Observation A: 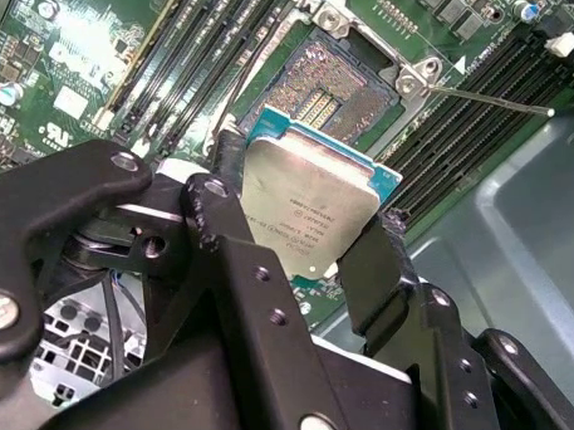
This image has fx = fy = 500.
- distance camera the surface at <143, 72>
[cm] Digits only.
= 22.4
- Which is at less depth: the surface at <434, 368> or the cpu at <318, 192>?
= surface at <434, 368>
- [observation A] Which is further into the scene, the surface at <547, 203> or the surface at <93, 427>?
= surface at <547, 203>
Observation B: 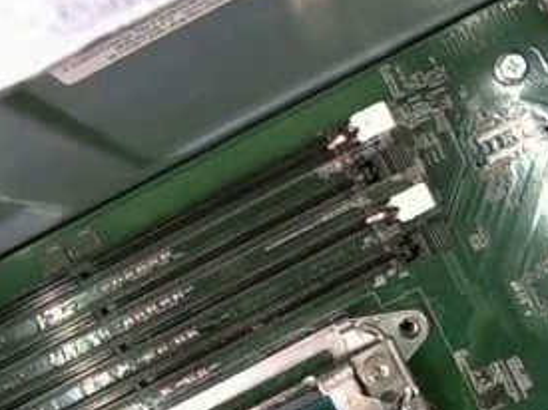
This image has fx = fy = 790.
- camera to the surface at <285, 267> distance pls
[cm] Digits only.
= 19.6
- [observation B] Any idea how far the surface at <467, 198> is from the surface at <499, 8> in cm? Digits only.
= 4.8
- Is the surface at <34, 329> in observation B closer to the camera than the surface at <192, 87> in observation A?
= Yes.
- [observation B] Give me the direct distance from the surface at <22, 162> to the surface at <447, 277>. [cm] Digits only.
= 11.5
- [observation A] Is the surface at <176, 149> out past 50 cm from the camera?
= No.
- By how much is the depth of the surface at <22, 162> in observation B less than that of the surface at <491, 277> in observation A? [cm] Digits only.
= 9.9
